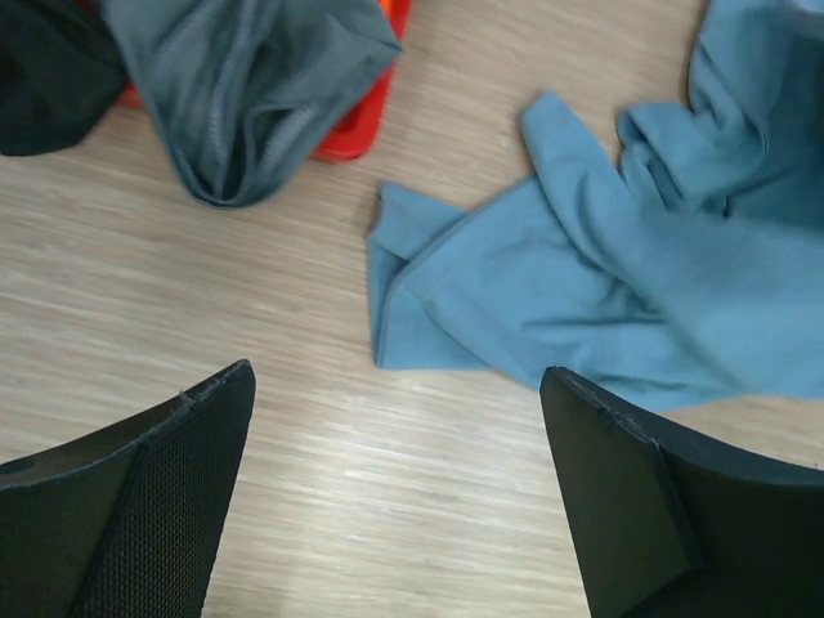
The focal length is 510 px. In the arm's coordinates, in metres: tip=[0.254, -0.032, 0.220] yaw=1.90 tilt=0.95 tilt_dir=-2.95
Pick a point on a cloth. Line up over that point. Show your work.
Cloth: pixel (664, 277)
Where the gripper would land: (351, 356)
Gap right in the image ≈ 0.208 m
Gap up in the image ≈ 0.053 m
Image right, in the arm's axes = (cos(yaw), sin(yaw)) = (cos(1.90), sin(1.90)) = (-0.323, 0.946)
Image up, in the arm's axes = (-sin(yaw), cos(yaw)) = (-0.946, -0.323)
Move = gap right * image right + gap up * image up = 0.208 * (-0.323, 0.946) + 0.053 * (-0.946, -0.323) = (-0.117, 0.180) m
Target = tip + move = (0.254, -0.032) + (-0.117, 0.180) = (0.137, 0.148) m
Distance to move = sqrt((-0.117)^2 + 0.180^2) = 0.215 m
Lined up to begin with (within 0.02 m)? 0.215 >= 0.02, so no
